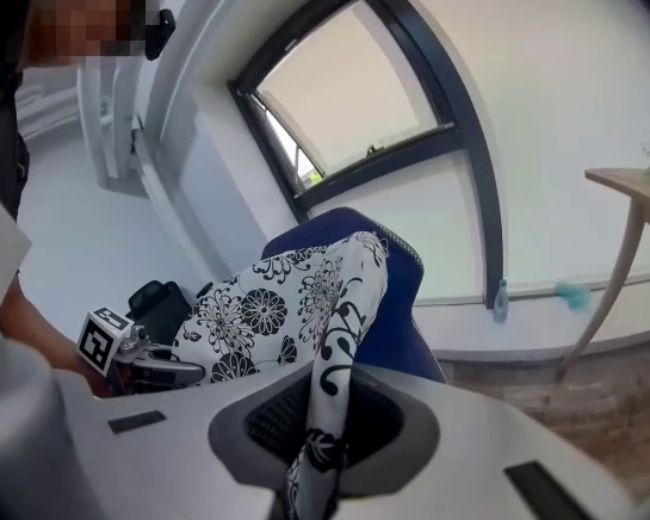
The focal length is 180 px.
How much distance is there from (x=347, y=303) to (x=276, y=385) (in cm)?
5.6

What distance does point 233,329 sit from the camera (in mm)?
228

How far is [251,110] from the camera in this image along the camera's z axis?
2.614ft

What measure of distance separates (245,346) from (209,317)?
7.2 cm

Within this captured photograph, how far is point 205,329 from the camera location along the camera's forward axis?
22.4 centimetres

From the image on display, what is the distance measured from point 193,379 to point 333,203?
845mm

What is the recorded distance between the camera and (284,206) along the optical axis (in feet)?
3.111

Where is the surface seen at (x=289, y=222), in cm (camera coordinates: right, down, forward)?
(-19.3, -20.4, 95.8)

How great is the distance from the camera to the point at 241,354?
0.222m

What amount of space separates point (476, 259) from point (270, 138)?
1181mm

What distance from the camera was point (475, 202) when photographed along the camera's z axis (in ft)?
1.815

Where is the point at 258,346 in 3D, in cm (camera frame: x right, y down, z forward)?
(-9.0, 11.4, 21.8)

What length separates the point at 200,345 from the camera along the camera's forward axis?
0.214m

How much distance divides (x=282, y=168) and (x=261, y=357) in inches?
36.71

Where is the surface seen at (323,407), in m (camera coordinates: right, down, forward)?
(-0.001, 0.077, 0.077)

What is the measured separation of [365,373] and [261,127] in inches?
45.04

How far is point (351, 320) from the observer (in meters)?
0.094

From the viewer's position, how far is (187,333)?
0.218 meters
